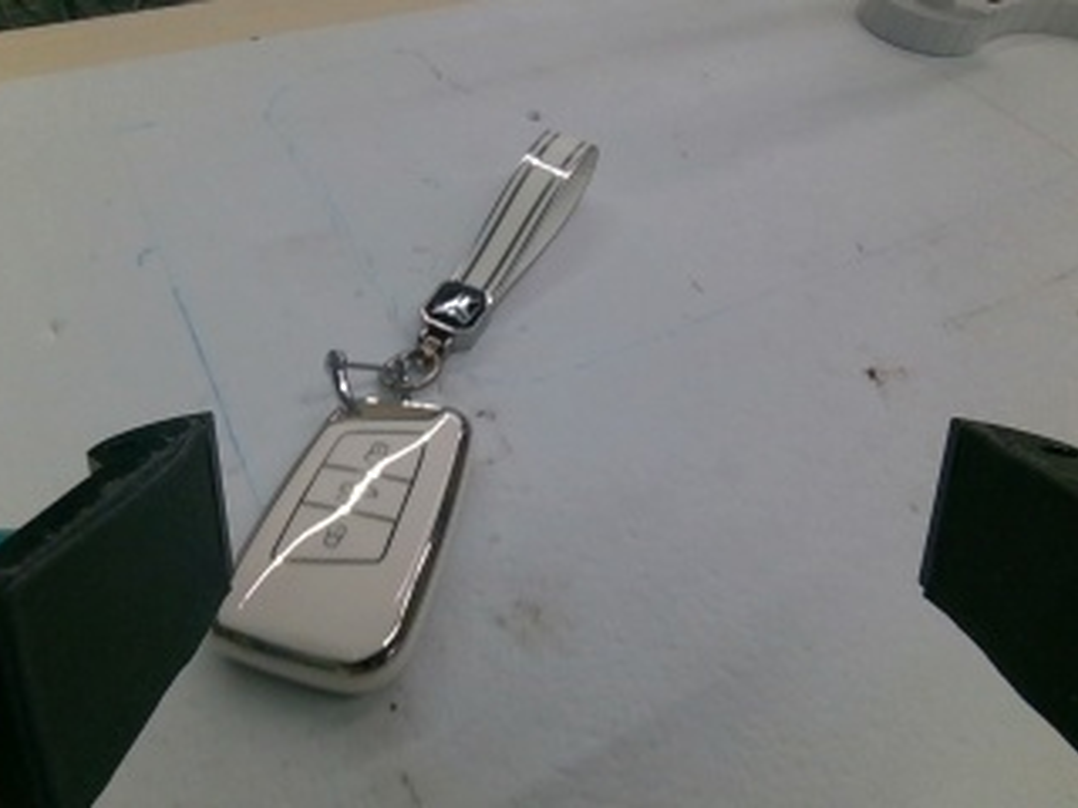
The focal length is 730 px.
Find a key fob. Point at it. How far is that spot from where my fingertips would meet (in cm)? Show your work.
Where the fingertips would meet: at (564, 452), depth ≈ 11.4 cm
Key fob: at (335, 570), depth ≈ 14.6 cm
Forward = object depth − fingertip depth = 14.6 − 11.4 = 3.2 cm
Right of the fingertips ≈ -4.3 cm
Down from the fingertips ≈ 2.6 cm
Straight-line distance = √(forward² + right² + down²) = √(3.2² + (-4.3)² + 2.6²) = 6.0 cm
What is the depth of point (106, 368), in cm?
19.3
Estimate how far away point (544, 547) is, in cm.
17.1
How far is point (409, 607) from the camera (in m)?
0.144
